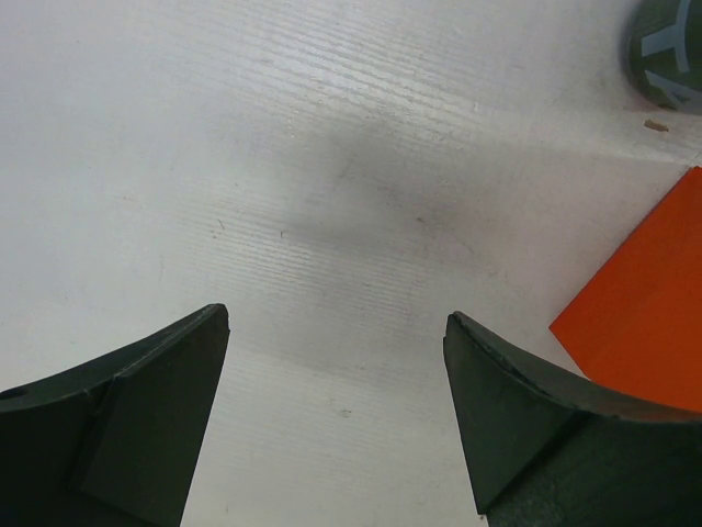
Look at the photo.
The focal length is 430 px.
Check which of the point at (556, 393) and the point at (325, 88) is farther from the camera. the point at (325, 88)
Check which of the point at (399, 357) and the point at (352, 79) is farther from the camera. the point at (399, 357)
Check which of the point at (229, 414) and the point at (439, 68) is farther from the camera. the point at (229, 414)
